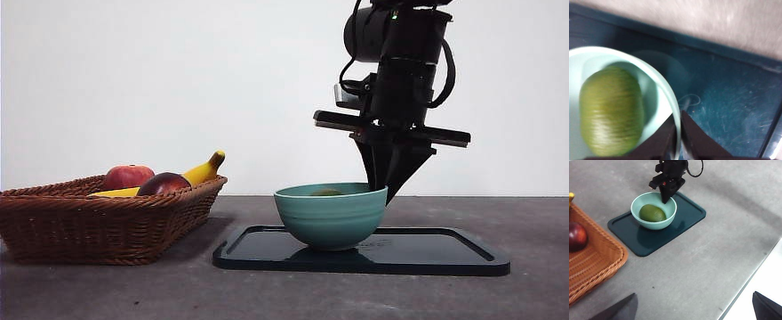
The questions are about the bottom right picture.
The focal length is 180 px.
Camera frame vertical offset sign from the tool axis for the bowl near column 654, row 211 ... Up.
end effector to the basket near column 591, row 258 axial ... 11 in.
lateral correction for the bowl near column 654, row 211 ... 4 in left.
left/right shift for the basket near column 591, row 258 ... 10 in left.
